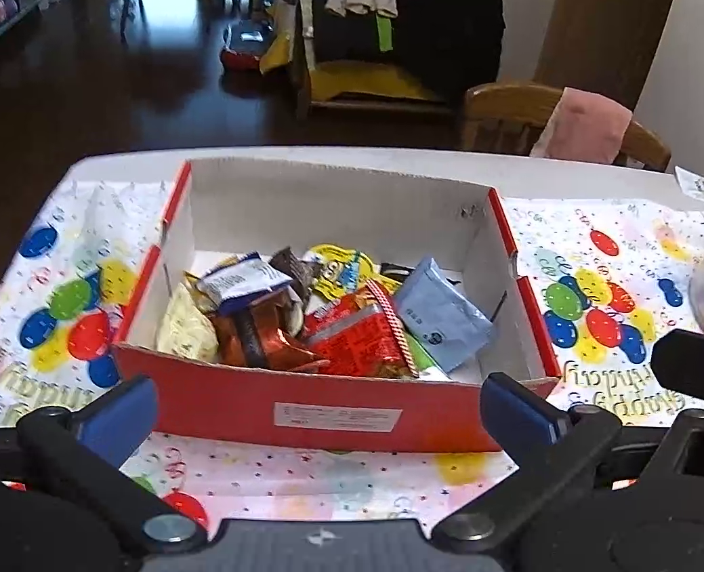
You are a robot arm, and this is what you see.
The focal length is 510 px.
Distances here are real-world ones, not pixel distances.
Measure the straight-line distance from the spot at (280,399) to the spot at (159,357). about 3.1 inches
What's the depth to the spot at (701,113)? about 38.9 inches
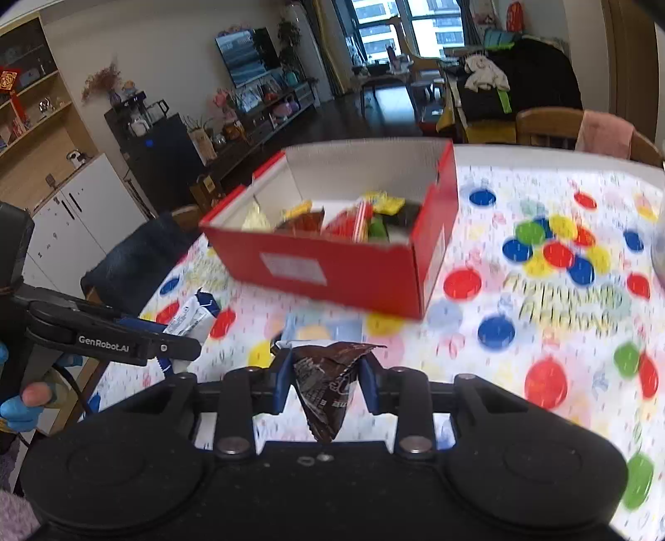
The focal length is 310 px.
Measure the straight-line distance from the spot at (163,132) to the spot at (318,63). about 122.7 inches
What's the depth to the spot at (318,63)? about 151.6 inches
